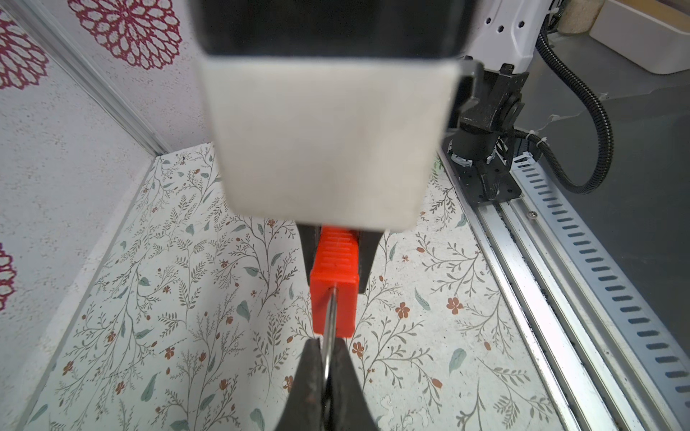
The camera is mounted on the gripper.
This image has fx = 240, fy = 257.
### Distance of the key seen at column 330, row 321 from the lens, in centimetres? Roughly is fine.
Around 9 centimetres

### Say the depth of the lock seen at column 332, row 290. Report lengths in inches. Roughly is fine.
Around 4 inches

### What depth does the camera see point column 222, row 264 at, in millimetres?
Around 432 millimetres

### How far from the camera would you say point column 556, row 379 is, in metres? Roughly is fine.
Around 0.25 metres

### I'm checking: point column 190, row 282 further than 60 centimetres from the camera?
No

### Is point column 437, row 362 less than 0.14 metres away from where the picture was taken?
No

